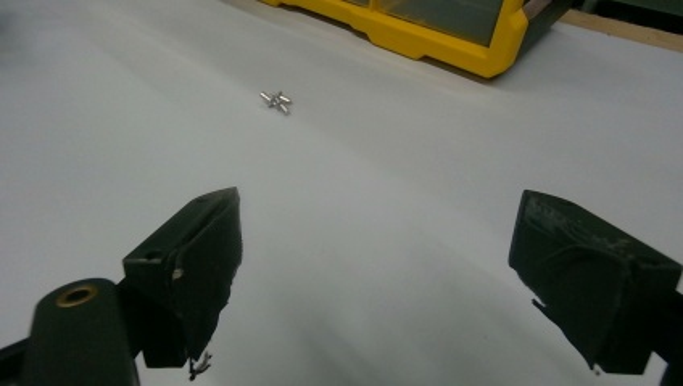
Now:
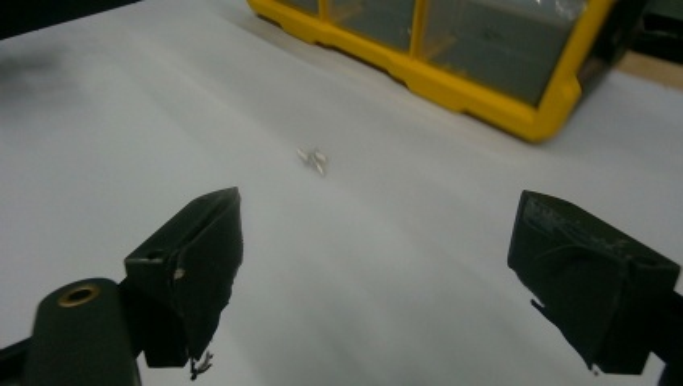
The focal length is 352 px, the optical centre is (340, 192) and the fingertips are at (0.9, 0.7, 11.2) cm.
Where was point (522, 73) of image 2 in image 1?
[475, 18]
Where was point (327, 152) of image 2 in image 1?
[291, 95]
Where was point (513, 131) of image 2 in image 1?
[468, 69]
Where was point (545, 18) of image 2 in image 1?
out of view
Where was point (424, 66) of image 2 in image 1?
[383, 16]
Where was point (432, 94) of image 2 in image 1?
[392, 43]
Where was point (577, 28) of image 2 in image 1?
out of view
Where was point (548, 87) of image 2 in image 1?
[497, 23]
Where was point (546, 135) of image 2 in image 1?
[500, 71]
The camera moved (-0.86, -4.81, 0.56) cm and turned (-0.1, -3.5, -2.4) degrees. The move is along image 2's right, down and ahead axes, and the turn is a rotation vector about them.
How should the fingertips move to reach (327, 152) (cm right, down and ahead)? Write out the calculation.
Match in image 1: (291, 95)
Lens distortion: small
Corrected for the turn = (291, 95) rotated by (0.1, 3.5, 2.4) degrees = (317, 93)
Parallax in y = 93 - 152 = -59 px
Pixels from centre = 93 - 192 = -99 px
Depth = (focal length × move down - pixels from centre × move ahead) / parallax = (352 × (-4.81) - (-99) × 0.56) / (-59) = (-1693.12 - (-55.44)) / (-59) = -1637.68 / (-59) = 27.8 cm
Right of the camera = (x - centre x) × depth / focal length = (327 - 340) × 27.8 / 352 = -1.0 cm
Down from the camera = (y - centre y) × depth / focal length = (152 - 192) × 27.8 / 352 = -3.2 cm
From the fingertips = (right, down, depth) - fingertips = (-1.0, -3.2, 27.8) - (0.9, 0.7, 11.2) = (-1.9, -3.9, 16.6) cm
Between the fingers? no
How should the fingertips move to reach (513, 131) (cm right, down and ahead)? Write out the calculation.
Match in image 1: (468, 69)
Lens distortion: small
Corrected for the turn = (468, 69) rotated by (0.1, 3.5, 2.4) degrees = (498, 71)
Parallax in y = 71 - 131 = -60 px
Pixels from centre = 71 - 192 = -121 px
Depth = (focal length × move down - pixels from centre × move ahead) / parallax = (352 × (-4.81) - (-121) × 0.56) / (-60) = (-1693.12 - (-67.76)) / (-60) = -1625.36 / (-60) = 27.1 cm
Right of the camera = (x - centre x) × depth / focal length = (513 - 340) × 27.1 / 352 = 13.3 cm
Down from the camera = (y - centre y) × depth / focal length = (131 - 192) × 27.1 / 352 = -4.7 cm
From the fingertips = (right, down, depth) - fingertips = (13.3, -4.7, 27.1) - (0.9, 0.7, 11.2) = (12.4, -5.4, 15.9) cm
Between the fingers? no
